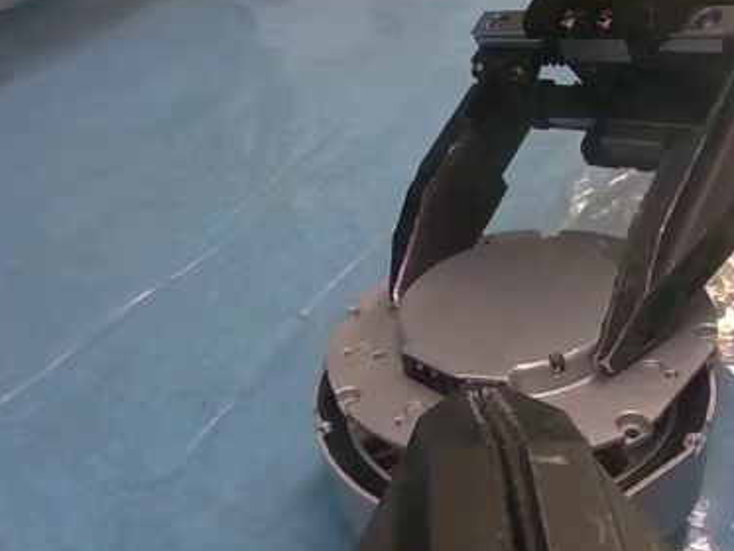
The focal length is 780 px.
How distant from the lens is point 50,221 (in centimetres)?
36.5

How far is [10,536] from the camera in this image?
214 mm

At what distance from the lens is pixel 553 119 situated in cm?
22.7

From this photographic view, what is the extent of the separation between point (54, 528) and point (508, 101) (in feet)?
0.579

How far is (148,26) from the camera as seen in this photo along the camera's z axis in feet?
1.928

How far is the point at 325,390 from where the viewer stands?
202 mm

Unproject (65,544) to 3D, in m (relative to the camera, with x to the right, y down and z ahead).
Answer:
(-0.083, 0.074, 0.208)

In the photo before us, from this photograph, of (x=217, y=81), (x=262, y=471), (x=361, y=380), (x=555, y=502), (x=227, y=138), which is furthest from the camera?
(x=217, y=81)

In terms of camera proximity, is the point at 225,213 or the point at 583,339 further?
the point at 225,213

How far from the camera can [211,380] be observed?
25.5 centimetres

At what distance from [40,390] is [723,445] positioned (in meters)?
0.217

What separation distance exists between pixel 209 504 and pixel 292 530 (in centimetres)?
2.7

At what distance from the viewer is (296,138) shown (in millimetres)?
395

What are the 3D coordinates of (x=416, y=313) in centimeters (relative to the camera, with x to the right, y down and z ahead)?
(1.3, 1.0, 19.6)

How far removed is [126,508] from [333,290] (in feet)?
0.355

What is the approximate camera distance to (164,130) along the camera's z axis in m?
0.428

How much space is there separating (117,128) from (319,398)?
0.972 feet

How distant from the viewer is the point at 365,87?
43.4 cm

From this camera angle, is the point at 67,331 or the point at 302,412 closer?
the point at 302,412

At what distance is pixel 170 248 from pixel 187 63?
0.223m

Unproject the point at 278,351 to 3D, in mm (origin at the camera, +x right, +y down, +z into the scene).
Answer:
(-30, 26, 262)

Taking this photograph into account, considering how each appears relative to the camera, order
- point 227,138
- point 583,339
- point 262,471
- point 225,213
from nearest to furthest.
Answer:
point 583,339 → point 262,471 → point 225,213 → point 227,138
